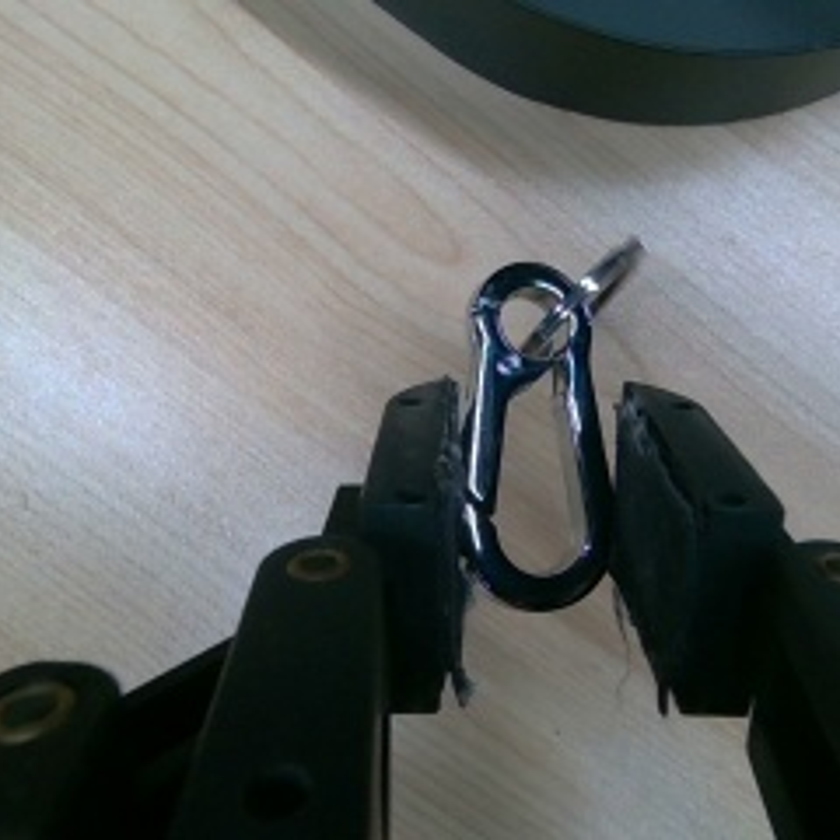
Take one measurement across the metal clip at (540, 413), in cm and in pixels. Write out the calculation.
True size ≈ 4.1 cm
Edges: (521, 606), (555, 272)
Apparent size = √((555 − 521)² + (606 − 272)²) = 336 px
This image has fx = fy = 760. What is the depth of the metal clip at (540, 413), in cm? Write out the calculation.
Depth = focal length × true size ÷ apparent size = 760 × 4.1 ÷ 336 = 9.3 cm
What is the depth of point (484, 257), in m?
0.139
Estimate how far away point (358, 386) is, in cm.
14.0
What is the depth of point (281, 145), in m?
0.138
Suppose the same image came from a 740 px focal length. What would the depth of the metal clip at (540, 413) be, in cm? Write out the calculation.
Depth = focal length × true size ÷ apparent size = 740 × 4.1 ÷ 336 = 9.0 cm
